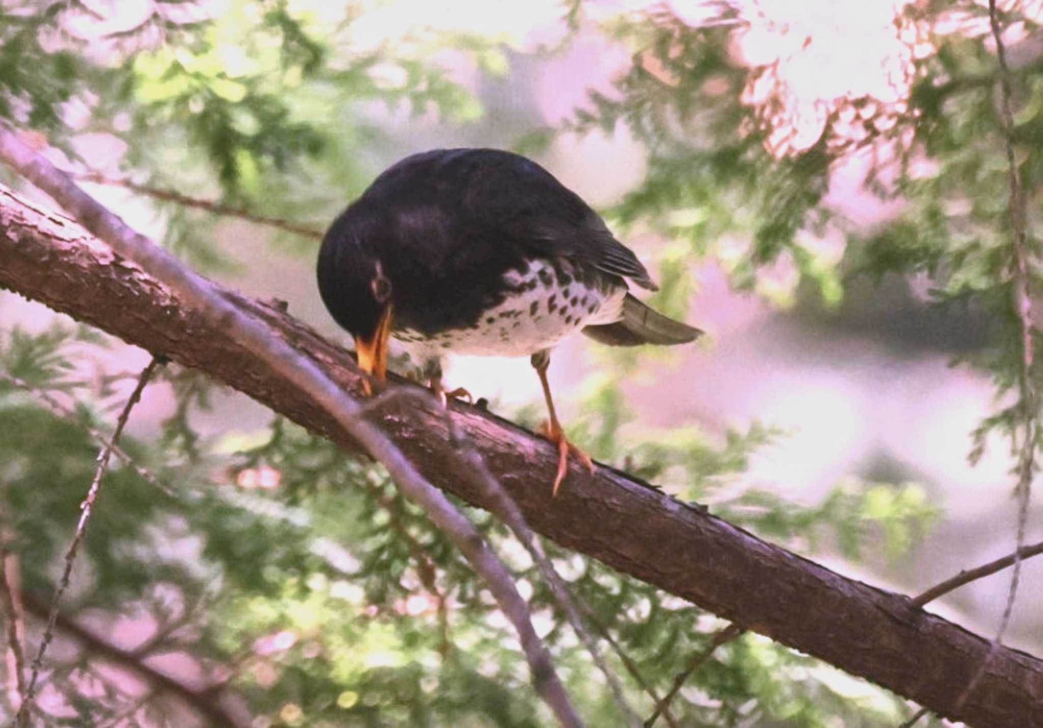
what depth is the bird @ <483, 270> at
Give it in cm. 57.8cm
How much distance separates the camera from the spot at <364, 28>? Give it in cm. 74.7cm
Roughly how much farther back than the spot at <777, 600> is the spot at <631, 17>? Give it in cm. 13.7cm
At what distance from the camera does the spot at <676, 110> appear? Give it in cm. 71.8cm
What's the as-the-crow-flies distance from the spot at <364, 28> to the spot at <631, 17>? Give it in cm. 12.7cm
